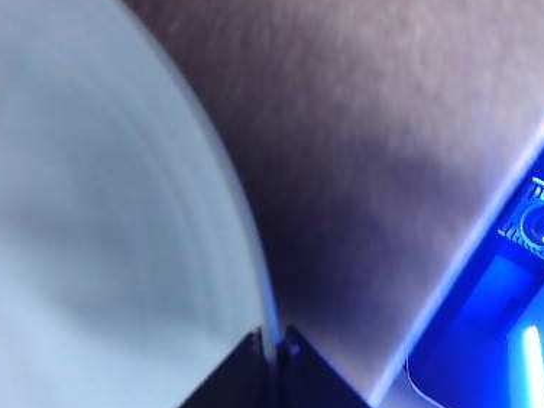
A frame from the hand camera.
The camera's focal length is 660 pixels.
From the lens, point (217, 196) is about 14.0 cm away.
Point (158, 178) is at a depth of 14.5 cm.
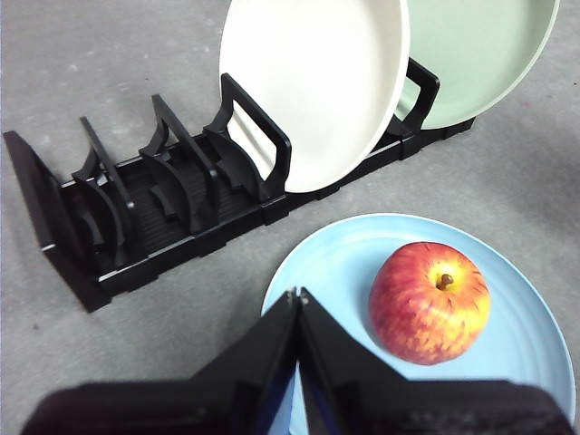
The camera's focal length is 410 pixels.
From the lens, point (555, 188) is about 40.4 cm away.
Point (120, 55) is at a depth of 50.6 cm.
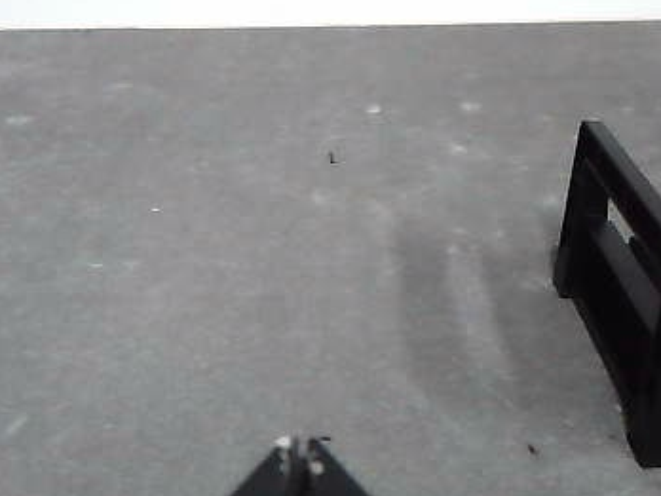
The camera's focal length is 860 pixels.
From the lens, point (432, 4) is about 76.2 cm away.
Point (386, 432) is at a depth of 31.2 cm.
